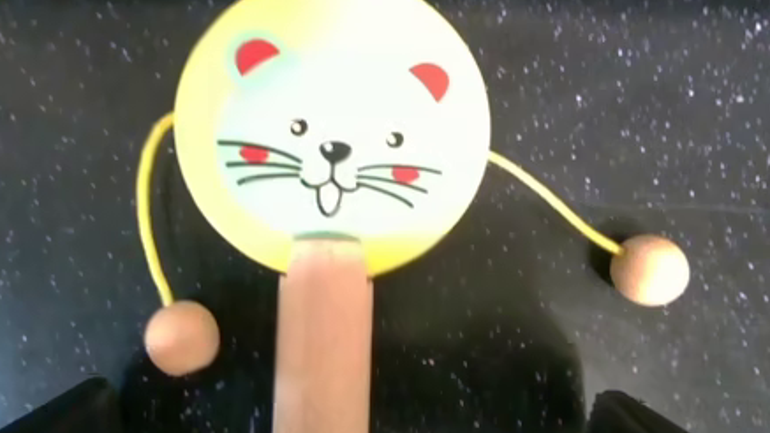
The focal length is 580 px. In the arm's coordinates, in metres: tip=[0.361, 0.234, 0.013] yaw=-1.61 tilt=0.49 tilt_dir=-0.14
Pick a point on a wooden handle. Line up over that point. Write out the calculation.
Wooden handle: at (325, 389)
Where the gripper would land: (356, 395)
Gap right in the picture: about -0.005 m
Gap up in the picture: about 0.005 m
Picture right, in the arm's axes = (cos(yaw), sin(yaw)) = (cos(-1.61), sin(-1.61)) = (-0.039, -0.999)
Picture up, in the arm's axes = (-sin(yaw), cos(yaw)) = (0.999, -0.039)
Move = gap right * picture right + gap up * picture up = -0.005 * (-0.039, -0.999) + 0.005 * (0.999, -0.039) = (0.005, 0.005) m
Goal = tip + move = (0.361, 0.234) + (0.005, 0.005) = (0.366, 0.239) m
Distance to move = sqrt(0.005^2 + 0.005^2) = 0.007 m
Already lined up (within 0.02 m)? 0.007 < 0.02, so yes
